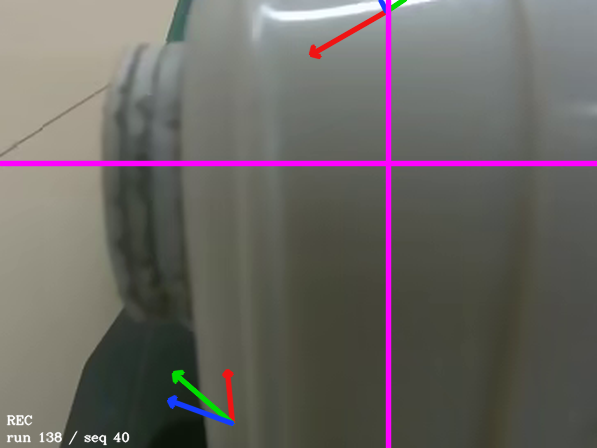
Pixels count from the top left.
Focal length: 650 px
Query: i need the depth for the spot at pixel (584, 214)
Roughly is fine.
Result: about 0.05 metres
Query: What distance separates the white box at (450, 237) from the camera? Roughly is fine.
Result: about 0.05 metres
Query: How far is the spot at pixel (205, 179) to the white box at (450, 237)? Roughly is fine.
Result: about 0.02 metres
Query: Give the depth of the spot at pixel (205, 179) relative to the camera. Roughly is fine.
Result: about 0.05 metres
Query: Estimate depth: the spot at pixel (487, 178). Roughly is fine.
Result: about 0.05 metres
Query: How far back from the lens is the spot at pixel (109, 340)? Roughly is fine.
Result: about 0.07 metres
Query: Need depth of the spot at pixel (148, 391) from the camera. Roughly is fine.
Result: about 0.07 metres
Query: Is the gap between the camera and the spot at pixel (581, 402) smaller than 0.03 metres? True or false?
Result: false
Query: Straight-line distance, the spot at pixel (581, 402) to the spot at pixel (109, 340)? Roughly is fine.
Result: about 0.05 metres
